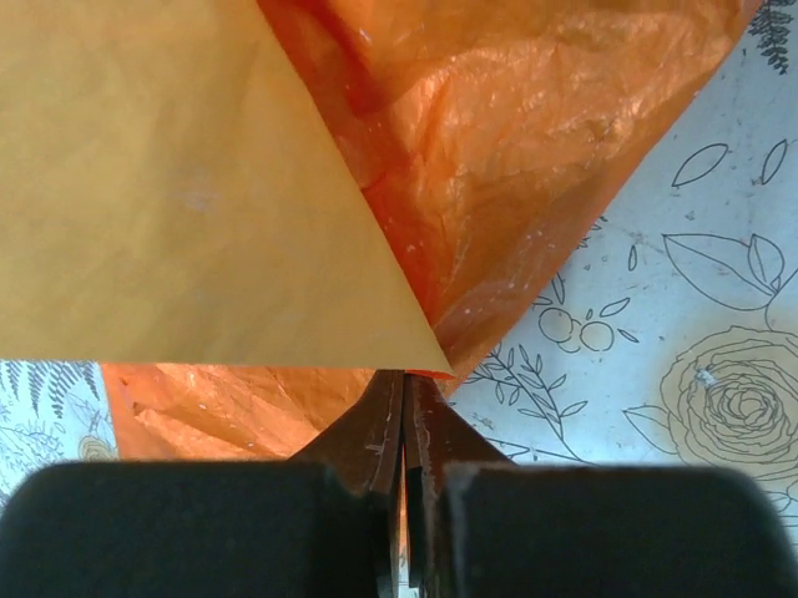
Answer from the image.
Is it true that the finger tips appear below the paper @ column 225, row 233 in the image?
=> yes
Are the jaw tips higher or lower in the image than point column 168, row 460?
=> higher
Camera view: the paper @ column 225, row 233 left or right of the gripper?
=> left
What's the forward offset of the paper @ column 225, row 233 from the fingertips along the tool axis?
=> 1.6 cm
